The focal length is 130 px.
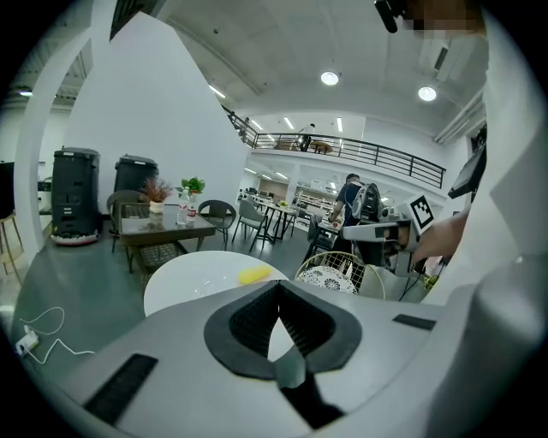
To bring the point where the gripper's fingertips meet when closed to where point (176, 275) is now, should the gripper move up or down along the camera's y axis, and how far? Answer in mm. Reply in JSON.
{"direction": "down", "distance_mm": 146}

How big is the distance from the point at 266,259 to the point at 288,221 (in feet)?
4.84

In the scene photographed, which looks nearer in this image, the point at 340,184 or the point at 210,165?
the point at 210,165

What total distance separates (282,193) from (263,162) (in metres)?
1.70

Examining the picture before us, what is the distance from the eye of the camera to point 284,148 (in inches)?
199.19

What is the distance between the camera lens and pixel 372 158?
353.0cm

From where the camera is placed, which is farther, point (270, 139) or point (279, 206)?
point (270, 139)

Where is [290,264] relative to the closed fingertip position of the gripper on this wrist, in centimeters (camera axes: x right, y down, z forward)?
(22.5, 73.4, 189.5)

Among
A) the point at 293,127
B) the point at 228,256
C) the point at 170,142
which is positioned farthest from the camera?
the point at 293,127

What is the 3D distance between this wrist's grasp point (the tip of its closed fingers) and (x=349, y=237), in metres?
0.16

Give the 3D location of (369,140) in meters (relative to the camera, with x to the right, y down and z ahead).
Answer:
(3.443, -2.792, 3.774)

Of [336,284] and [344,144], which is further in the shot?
[344,144]

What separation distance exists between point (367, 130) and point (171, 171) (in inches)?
243.31

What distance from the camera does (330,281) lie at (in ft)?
2.43

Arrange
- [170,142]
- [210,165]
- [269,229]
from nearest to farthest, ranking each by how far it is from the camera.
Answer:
1. [170,142]
2. [210,165]
3. [269,229]

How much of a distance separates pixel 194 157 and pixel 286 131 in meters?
6.11

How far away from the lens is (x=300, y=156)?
14.133 feet

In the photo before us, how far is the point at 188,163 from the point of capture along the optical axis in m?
2.17

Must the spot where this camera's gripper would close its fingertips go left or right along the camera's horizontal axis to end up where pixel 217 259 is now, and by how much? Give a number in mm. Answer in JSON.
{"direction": "left", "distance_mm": 263}

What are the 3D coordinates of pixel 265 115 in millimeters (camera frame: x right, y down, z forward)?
(-555, -5388, 5924)

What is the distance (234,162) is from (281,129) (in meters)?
5.11

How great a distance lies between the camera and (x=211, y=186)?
2791 mm

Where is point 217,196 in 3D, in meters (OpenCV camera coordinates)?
(-1.449, -0.492, 3.043)

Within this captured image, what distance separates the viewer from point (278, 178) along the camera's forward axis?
6.23 m

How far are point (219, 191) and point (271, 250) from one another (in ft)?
6.41

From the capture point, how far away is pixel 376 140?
3.62m

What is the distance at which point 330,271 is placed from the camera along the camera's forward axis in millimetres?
780
